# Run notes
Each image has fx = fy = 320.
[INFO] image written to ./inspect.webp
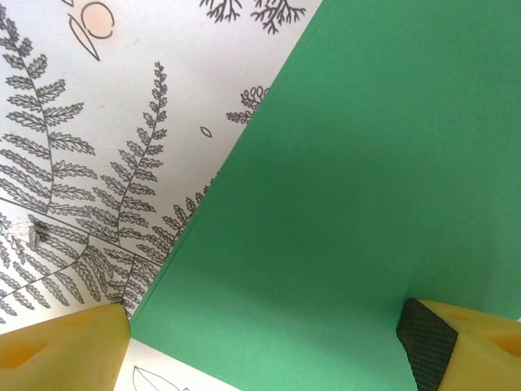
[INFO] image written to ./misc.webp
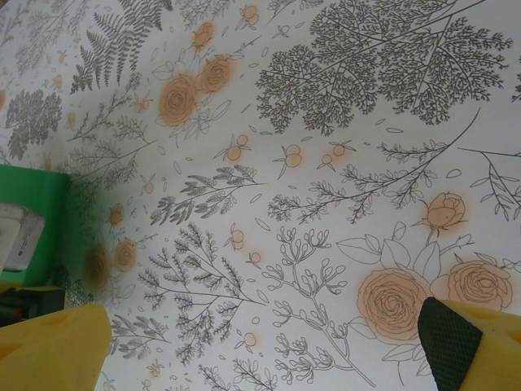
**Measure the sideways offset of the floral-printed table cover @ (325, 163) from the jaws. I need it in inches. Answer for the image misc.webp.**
1.5 in to the right

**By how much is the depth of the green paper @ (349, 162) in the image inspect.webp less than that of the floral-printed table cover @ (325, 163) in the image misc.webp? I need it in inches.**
4.7 in

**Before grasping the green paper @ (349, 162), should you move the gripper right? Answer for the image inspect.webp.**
Yes

